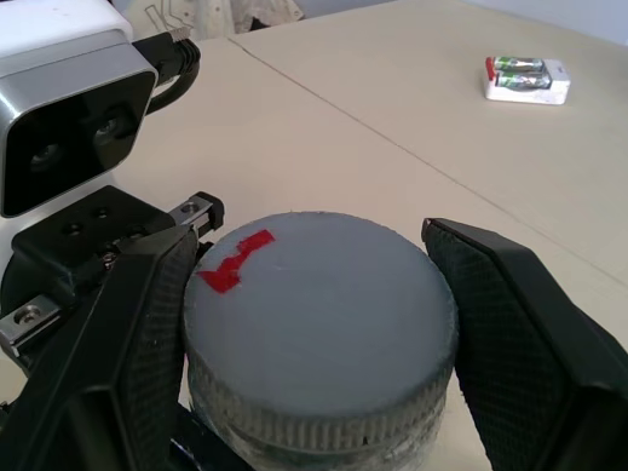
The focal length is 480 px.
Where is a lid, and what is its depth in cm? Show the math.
Location: (317, 311)
Edges: (185, 331), (455, 331)
Size in pixels = 455 − 185 = 270 px
True size ≈ 4.4 cm
Depth = focal length × true size / size in pixels = 480 × 4.4 / 270 = 7.8 cm
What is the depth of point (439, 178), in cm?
38.1
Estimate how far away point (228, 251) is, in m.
0.093
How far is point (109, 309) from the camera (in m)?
0.067
